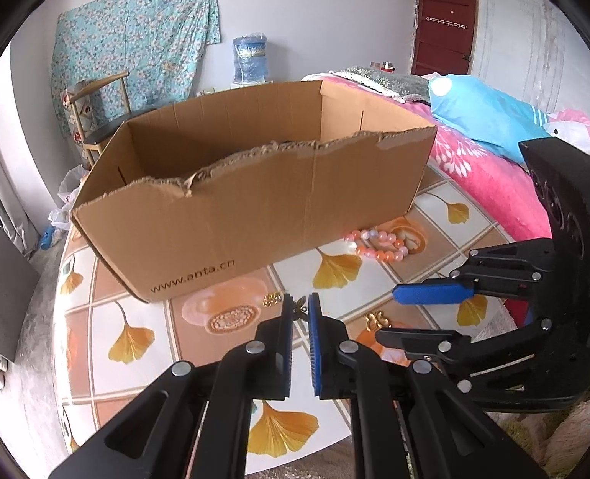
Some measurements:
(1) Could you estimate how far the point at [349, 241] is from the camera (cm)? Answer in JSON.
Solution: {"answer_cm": 22.4}
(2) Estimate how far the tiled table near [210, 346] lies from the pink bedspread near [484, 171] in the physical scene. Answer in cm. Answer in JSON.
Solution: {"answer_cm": 47.5}
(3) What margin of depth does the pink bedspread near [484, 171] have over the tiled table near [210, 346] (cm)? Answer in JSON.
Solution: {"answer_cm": 15.1}
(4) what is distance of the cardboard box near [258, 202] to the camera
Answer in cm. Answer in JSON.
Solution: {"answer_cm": 15.4}
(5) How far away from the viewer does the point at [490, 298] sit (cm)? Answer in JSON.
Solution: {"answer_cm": 17.4}
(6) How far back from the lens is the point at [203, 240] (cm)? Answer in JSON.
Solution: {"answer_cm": 15.5}
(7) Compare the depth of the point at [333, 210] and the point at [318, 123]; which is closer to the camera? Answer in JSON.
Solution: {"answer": "point at [333, 210]"}
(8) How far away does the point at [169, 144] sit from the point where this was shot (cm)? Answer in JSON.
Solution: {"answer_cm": 27.8}
